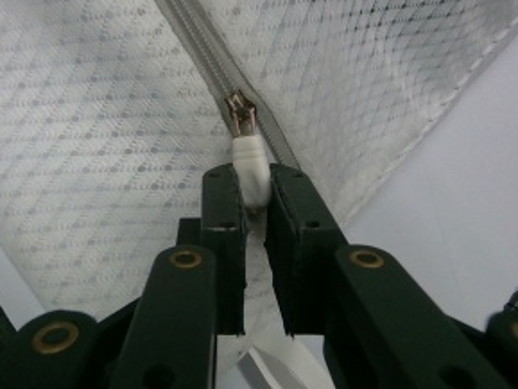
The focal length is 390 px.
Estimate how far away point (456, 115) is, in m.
0.194
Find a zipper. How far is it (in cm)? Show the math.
Position in the image: (198, 42)
Endpoints: (199, 72), (230, 54)
Size in the image = sqrt((230 - 199)^2 + (72 - 54)^2) = 36 px
Actual size: about 1.2 cm
Distance from the camera = focal length * actual size / size in the image = 390 * 1.2 / 36 = 13.0 cm
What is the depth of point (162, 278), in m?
0.065
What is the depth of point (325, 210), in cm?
8.3
